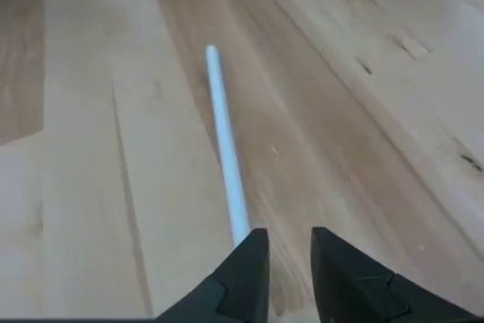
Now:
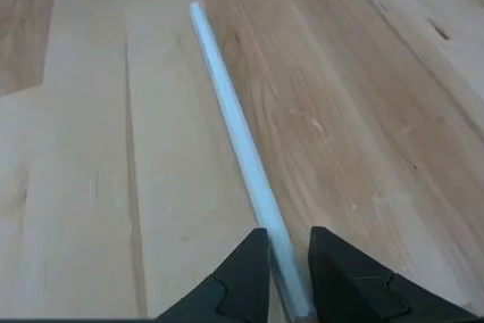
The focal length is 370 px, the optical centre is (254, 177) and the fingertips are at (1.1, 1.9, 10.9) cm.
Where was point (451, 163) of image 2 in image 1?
[374, 171]
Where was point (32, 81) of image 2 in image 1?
[33, 128]
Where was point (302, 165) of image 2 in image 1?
[262, 181]
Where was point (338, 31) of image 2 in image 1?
[286, 71]
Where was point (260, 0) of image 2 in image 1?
[223, 48]
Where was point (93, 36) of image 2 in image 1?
[84, 86]
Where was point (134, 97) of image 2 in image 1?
[125, 136]
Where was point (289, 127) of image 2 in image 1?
[250, 153]
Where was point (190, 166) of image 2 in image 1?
[176, 190]
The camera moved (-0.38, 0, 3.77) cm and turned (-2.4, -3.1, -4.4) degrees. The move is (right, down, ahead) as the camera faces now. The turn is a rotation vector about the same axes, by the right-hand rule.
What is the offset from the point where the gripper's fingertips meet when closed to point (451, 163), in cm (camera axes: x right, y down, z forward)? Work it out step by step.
Match in image 1: (374, 171)
Lens distortion: small
Without the rotation = (374, 171) rotated by (2.4, 3.1, 4.4) degrees = (397, 165)
Parallax in x = 397 − 451 = -54 px
Pixels from centre = 397 − 254 = 143 px
Depth = (focal length × move right − pixels from centre × move ahead) / parallax = (370 × (-0.38) − 143 × 3.77) / (-54) = (-140.6 − 539.11) / (-54) = -679.71 / (-54) = 12.6 cm
Right of the camera = (x − centre x) × depth / focal length = (451 − 254) × 12.6 / 370 = 6.7 cm
Down from the camera = (y − centre y) × depth / focal length = (163 − 177) × 12.6 / 370 = -0.5 cm
Offset = (right, down, depth) − fingertips = (6.7, -0.5, 12.6) − (1.1, 1.9, 10.9) = (5.6, -2.4, 1.7) cm
Would the fingertips close on that exact spot? no
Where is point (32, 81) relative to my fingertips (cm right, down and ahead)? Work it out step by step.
Match in image 1: (33, 128)
Lens distortion: small
Without the rotation = (33, 128) rotated by (2.4, 3.1, 4.4) degrees = (63, 98)
Parallax in x = 63 − 32 = 31 px
Pixels from centre = 63 − 254 = -191 px
Depth = (focal length × move right − pixels from centre × move ahead) / parallax = (370 × (-0.38) − (-191) × 3.77) / 31 = (-140.6 − (-720.07)) / 31 = 579.47 / 31 = 18.7 cm
Right of the camera = (x − centre x) × depth / focal length = (32 − 254) × 18.7 / 370 = -11.2 cm
Down from the camera = (y − centre y) × depth / focal length = (81 − 177) × 18.7 / 370 = -4.9 cm
Offset = (right, down, depth) − fingertips = (-11.2, -4.9, 18.7) − (1.1, 1.9, 10.9) = (-12.3, -6.8, 7.8) cm
Would the fingertips close on that exact spot? no
